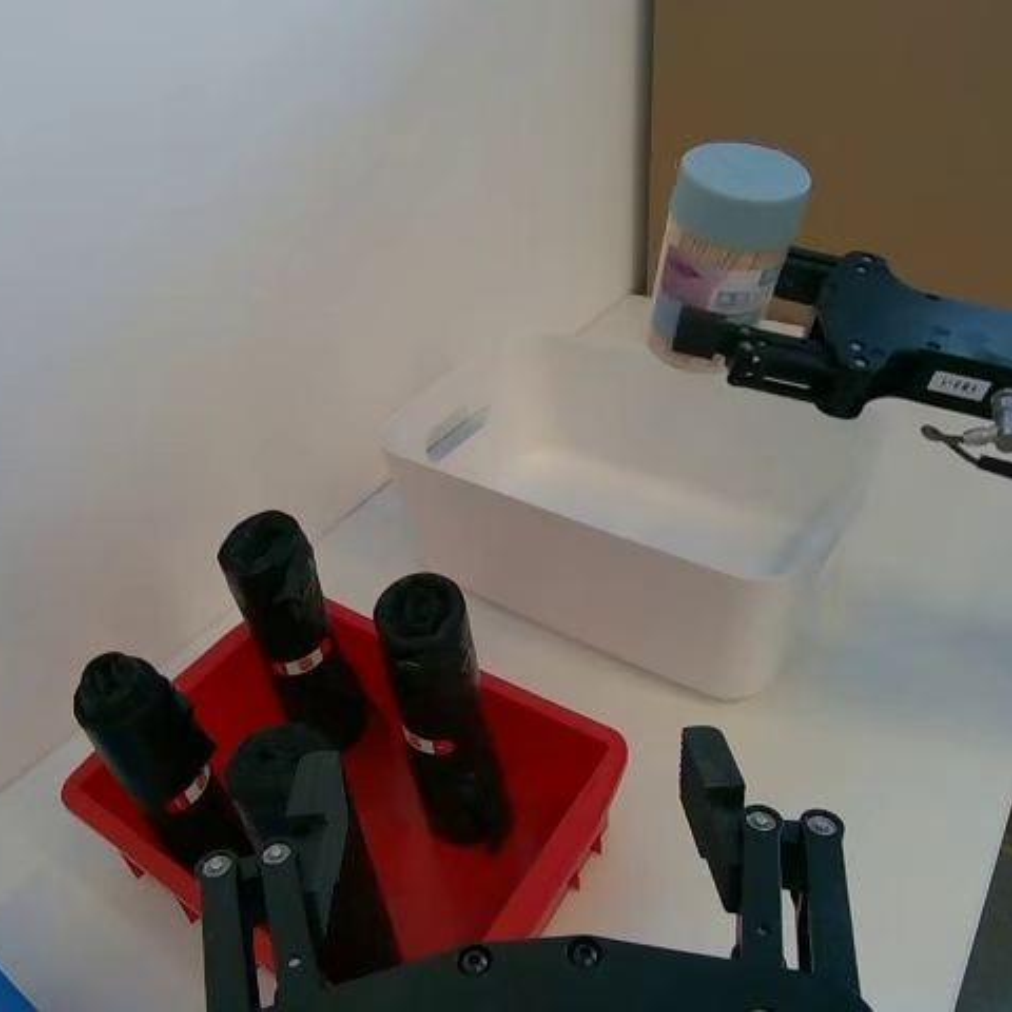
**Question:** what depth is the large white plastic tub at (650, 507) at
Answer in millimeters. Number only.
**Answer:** 663

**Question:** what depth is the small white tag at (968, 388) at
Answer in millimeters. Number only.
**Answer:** 326

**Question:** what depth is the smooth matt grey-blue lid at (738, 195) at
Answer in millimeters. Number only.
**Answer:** 311

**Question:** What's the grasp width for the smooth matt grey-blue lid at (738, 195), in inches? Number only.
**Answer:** 1.9

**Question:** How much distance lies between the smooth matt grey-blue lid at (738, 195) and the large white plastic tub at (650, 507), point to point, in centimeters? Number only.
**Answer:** 37.5

